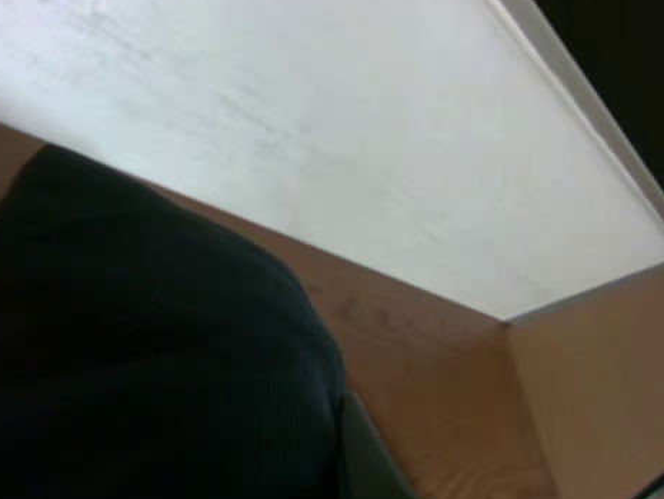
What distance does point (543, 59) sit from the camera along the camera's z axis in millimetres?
450

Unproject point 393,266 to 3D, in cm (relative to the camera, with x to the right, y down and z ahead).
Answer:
(9.8, 2.8, 76.2)

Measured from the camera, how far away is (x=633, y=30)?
459 millimetres

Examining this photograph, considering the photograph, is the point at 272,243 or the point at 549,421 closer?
the point at 272,243

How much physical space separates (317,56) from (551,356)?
829 mm

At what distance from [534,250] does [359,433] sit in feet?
2.59

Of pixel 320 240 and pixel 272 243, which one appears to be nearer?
pixel 272 243

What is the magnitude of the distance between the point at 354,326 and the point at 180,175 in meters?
0.32

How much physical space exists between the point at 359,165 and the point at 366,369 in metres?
0.28

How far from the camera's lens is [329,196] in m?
0.58

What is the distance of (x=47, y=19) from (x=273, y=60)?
17.5 cm

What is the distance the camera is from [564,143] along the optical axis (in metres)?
0.56

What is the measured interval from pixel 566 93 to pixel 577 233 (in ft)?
1.09

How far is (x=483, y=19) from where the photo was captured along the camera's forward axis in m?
0.40

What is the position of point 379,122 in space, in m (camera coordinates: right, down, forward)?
(0.048, -0.131, 0.482)

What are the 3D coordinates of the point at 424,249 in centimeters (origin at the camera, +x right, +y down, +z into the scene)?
(14.2, 0.0, 73.0)

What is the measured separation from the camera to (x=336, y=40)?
393 mm

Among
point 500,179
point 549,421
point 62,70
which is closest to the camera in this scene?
point 62,70

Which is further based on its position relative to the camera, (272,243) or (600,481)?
(600,481)

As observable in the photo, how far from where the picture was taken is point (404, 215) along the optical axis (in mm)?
637

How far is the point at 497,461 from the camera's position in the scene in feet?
2.60

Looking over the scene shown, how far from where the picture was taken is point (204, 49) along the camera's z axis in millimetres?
377

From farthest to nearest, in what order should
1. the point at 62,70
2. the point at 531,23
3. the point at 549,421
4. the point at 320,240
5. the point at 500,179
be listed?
the point at 549,421 → the point at 320,240 → the point at 500,179 → the point at 531,23 → the point at 62,70
